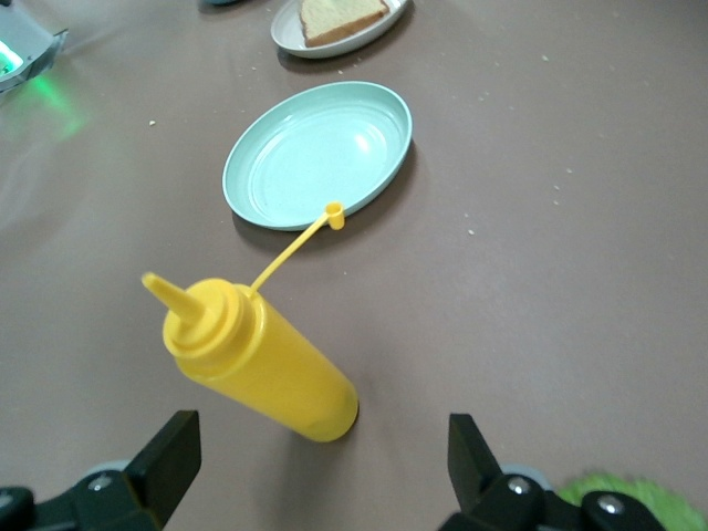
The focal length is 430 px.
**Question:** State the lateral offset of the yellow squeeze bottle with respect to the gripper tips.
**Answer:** 0.040 m left

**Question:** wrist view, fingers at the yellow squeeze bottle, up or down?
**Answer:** up

